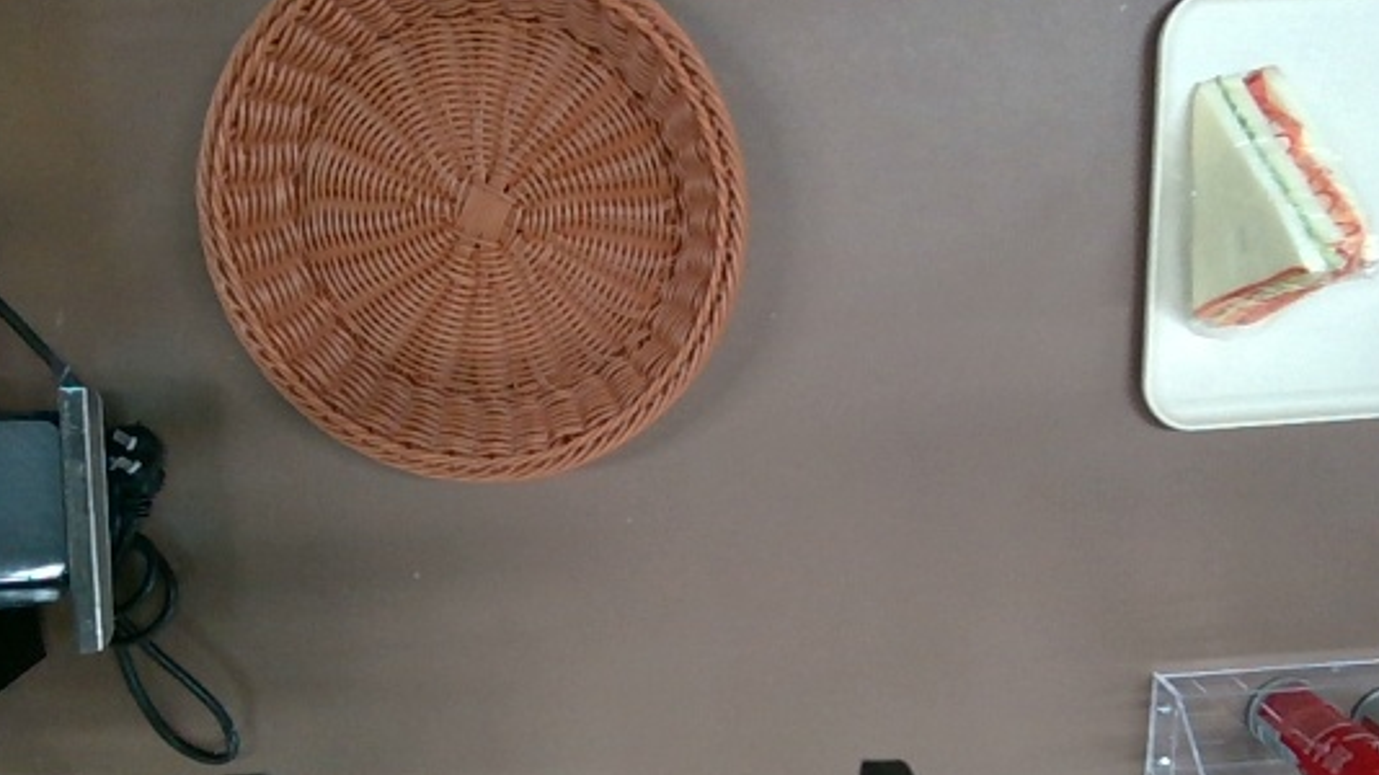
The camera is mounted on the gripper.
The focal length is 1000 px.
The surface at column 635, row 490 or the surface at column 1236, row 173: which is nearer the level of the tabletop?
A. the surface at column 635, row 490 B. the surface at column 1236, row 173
A.
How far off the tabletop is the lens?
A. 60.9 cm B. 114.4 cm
A.
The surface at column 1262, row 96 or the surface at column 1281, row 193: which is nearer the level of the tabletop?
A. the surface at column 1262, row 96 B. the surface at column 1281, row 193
A.
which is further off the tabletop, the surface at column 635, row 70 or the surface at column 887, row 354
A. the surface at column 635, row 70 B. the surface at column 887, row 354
A.
